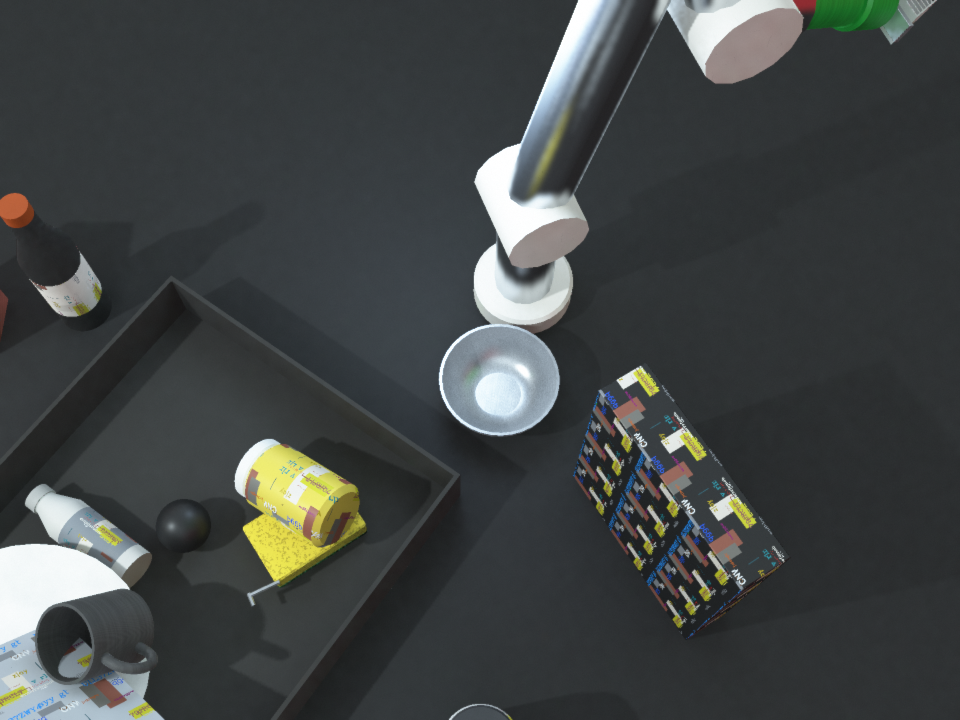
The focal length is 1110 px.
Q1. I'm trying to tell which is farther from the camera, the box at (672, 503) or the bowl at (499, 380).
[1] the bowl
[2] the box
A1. 1

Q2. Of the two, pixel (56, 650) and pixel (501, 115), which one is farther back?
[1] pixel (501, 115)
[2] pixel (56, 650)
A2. 1

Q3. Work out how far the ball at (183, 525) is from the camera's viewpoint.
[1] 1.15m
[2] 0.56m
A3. 1

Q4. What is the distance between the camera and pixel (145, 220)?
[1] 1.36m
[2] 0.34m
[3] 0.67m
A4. 1

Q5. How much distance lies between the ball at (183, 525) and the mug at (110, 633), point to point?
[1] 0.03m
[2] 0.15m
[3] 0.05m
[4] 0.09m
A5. 2

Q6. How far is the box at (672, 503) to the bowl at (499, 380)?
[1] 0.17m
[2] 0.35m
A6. 2

